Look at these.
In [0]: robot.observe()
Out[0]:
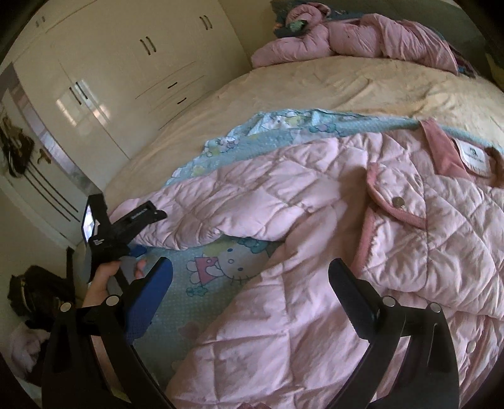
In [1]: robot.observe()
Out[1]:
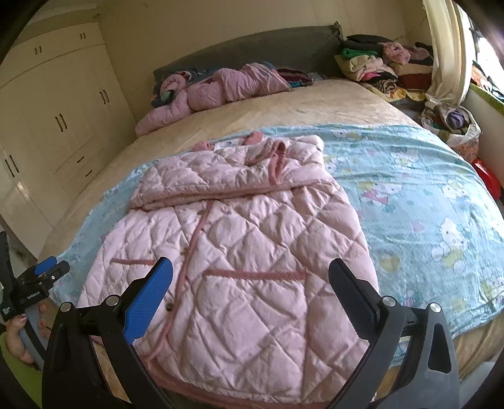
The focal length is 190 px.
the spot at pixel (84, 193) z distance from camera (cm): 90
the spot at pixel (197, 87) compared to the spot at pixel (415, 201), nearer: spot at pixel (415, 201)
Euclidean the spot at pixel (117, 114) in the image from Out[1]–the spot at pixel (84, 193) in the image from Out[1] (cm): 186
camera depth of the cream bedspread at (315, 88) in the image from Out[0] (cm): 56
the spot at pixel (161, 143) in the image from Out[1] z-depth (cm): 105
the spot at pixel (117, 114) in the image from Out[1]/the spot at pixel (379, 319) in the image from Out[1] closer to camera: spot at pixel (379, 319) in the image from Out[1]
